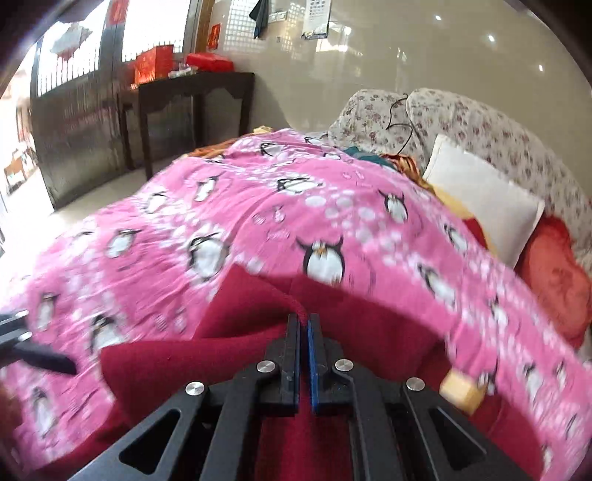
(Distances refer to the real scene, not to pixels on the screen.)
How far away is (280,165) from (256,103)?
148.1 cm

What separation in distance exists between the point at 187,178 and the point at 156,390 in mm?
311

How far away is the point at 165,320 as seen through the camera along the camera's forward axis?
176 millimetres

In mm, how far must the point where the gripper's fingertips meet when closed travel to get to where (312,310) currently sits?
29

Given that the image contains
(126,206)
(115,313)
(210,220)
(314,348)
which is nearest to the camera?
(314,348)

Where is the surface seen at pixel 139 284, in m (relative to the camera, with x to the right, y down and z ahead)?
(-0.156, 0.021, 0.187)

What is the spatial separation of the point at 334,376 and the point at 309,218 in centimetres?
16.3

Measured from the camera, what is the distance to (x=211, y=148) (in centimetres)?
55.1

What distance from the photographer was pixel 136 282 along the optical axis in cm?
18.6

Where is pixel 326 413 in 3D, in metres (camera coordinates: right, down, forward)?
(0.009, 0.048, 0.062)

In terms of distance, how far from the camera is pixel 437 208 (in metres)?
0.318

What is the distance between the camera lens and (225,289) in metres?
0.147

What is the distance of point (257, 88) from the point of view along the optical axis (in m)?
1.276

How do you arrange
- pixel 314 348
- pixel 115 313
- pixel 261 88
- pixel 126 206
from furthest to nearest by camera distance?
pixel 261 88, pixel 126 206, pixel 115 313, pixel 314 348

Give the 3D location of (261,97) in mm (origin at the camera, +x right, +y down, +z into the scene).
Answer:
(-260, -1180, 1308)

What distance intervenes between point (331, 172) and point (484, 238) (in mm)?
423

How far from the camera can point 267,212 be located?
0.218 metres

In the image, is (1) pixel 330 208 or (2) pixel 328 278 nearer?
(2) pixel 328 278

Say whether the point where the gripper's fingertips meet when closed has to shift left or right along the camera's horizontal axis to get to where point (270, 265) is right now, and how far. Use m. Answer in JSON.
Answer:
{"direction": "left", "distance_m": 0.024}

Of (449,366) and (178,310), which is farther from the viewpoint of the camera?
(178,310)

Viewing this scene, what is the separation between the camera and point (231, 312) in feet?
0.439

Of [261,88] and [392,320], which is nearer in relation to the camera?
[392,320]

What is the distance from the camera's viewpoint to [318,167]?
30.2 cm

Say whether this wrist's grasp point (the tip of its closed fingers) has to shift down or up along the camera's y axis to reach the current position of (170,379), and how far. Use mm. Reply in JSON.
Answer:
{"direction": "down", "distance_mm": 27}

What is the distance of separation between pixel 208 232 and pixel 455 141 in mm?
759

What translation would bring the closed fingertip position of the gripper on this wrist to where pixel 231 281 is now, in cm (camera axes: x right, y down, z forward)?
(-4.6, -2.4, 2.2)

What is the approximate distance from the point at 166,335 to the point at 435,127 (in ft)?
2.816
